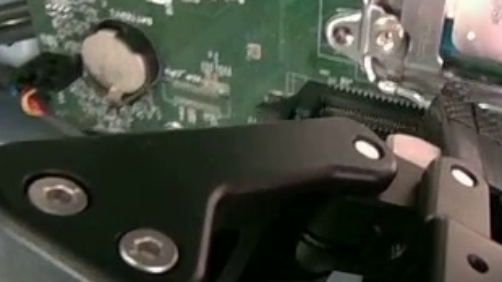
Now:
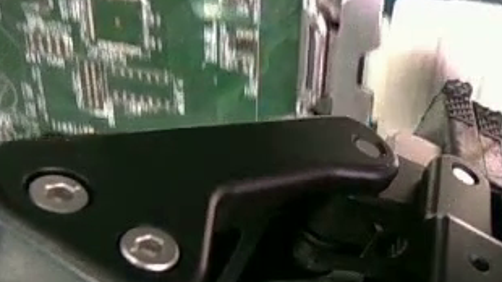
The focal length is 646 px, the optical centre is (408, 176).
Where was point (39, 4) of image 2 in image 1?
out of view
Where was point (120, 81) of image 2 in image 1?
out of view
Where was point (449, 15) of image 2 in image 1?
out of view
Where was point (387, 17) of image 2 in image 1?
out of view
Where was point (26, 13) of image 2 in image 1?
out of view
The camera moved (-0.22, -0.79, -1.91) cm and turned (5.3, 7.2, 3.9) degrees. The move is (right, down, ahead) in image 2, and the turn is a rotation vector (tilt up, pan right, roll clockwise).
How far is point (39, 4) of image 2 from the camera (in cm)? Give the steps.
In image 1: out of view, so can't triangulate
Depth: about 17.1 cm
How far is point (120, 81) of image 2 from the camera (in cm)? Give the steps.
In image 1: out of view, so can't triangulate
Depth: about 18.0 cm
